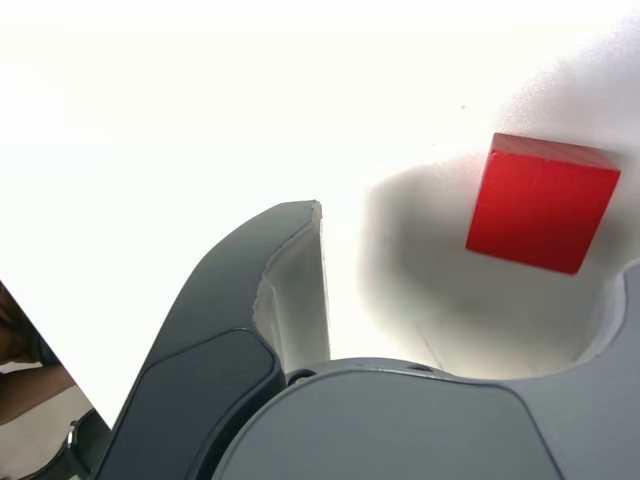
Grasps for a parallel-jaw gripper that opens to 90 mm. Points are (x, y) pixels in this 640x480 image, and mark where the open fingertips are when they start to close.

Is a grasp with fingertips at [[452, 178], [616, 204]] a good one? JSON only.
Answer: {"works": true}

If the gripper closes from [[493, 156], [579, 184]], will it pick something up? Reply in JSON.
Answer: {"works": false, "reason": "too_narrow"}

